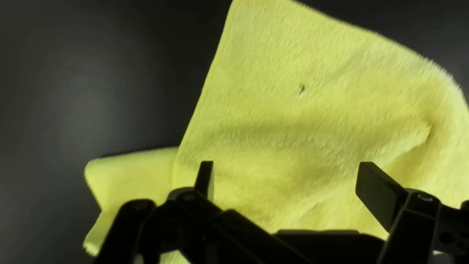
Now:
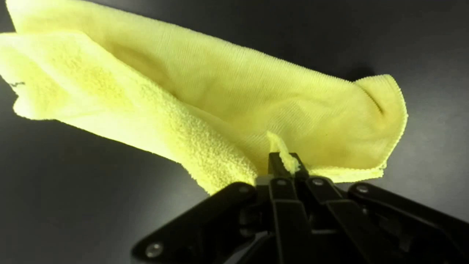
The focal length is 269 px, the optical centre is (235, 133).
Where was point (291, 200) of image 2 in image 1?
on the gripper
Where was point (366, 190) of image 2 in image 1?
on the gripper
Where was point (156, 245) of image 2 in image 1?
on the gripper
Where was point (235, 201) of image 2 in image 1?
on the gripper
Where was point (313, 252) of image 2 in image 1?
on the gripper
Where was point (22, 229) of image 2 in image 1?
out of view
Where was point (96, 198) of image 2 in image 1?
out of view
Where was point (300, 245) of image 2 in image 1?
on the gripper
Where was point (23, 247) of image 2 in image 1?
out of view
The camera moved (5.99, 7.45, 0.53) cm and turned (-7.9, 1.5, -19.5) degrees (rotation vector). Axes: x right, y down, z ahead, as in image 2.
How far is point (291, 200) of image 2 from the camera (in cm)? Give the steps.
In image 1: it moves with the camera, so can't triangulate
Depth by eye: about 10.6 cm
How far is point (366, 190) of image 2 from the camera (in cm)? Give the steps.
In image 1: it moves with the camera, so can't triangulate
Depth by eye: about 11.9 cm
